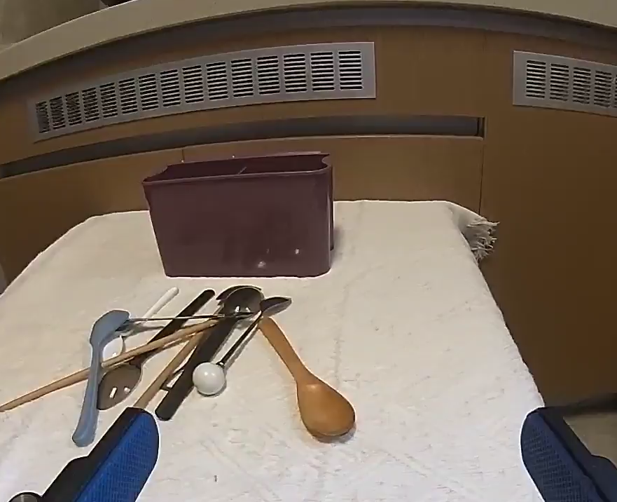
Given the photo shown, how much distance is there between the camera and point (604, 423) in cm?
73.3

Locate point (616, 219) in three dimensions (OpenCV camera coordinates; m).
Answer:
(0.491, -0.060, 0.565)

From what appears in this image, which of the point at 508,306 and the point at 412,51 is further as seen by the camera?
the point at 508,306

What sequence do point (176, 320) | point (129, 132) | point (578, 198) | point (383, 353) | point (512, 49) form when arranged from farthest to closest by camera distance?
1. point (129, 132)
2. point (578, 198)
3. point (512, 49)
4. point (176, 320)
5. point (383, 353)

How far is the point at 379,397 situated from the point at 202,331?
15.9cm

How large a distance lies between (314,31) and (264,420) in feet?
1.60

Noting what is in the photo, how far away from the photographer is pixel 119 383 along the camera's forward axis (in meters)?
0.29

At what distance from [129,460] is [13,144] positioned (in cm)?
80.2

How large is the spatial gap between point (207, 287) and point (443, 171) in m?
0.37

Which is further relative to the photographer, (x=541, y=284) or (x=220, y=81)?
(x=541, y=284)

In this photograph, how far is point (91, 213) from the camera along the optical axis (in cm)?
69.2

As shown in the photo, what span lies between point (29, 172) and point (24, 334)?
457 millimetres

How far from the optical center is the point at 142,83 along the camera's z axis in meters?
0.59

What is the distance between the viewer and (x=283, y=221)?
0.40 metres

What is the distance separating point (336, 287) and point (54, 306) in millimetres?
299

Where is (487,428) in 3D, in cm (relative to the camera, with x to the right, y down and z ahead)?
(10.7, 10.5, 22.7)

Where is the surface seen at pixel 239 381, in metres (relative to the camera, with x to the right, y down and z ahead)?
(-0.049, 0.089, 0.288)

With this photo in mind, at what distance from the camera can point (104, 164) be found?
64.9 cm

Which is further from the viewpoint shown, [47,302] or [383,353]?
[47,302]

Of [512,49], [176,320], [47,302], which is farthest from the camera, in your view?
[512,49]

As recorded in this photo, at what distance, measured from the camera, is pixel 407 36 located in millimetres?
516

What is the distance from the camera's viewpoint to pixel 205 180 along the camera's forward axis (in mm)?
389

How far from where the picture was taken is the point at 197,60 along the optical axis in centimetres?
56.4
